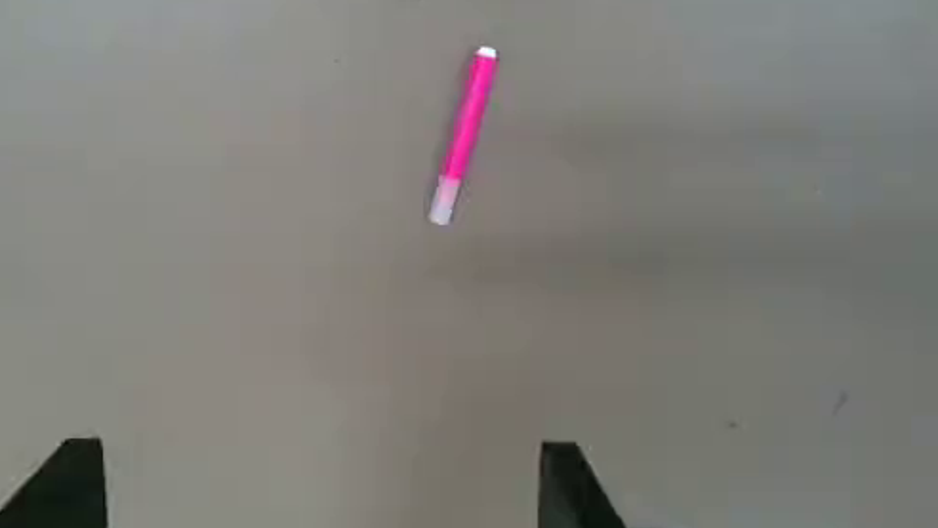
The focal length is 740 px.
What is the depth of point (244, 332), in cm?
58.8
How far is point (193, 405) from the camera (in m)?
0.604
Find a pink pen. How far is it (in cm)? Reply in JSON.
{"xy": [483, 69], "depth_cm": 52.6}
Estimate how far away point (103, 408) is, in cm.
60.7
